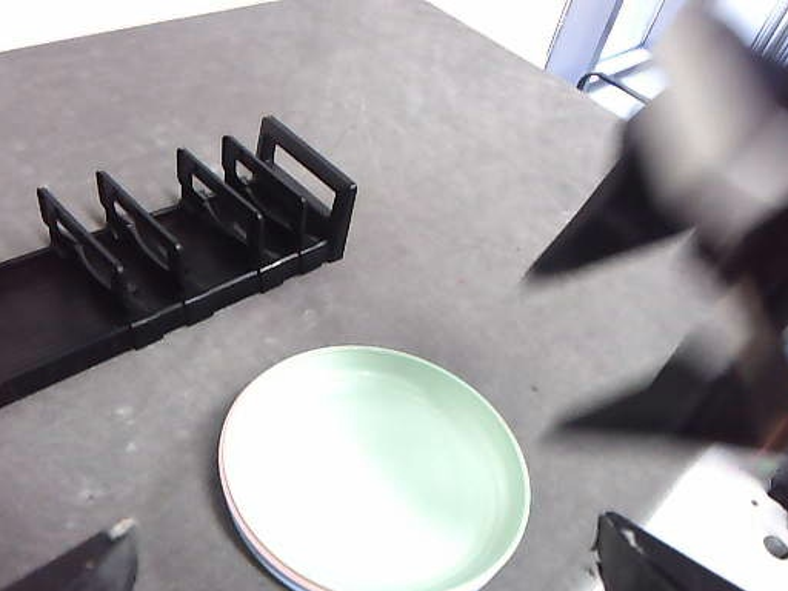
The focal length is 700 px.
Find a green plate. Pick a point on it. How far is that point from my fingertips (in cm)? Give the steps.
Where the fingertips would meet: at (374, 538), depth ≈ 12.3 cm
Green plate: at (376, 477), depth ≈ 49.2 cm
Forward = object depth − fingertip depth = 49.2 − 12.3 = 36.9 cm
Right of the fingertips ≈ 0.4 cm
Down from the fingertips ≈ 4.6 cm
Distance = √(forward² + right² + down²) = √(36.9² + 0.4² + 4.6²) = 37.2 cm
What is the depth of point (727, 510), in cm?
54.0
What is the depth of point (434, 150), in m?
0.815
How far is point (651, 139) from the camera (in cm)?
25.8
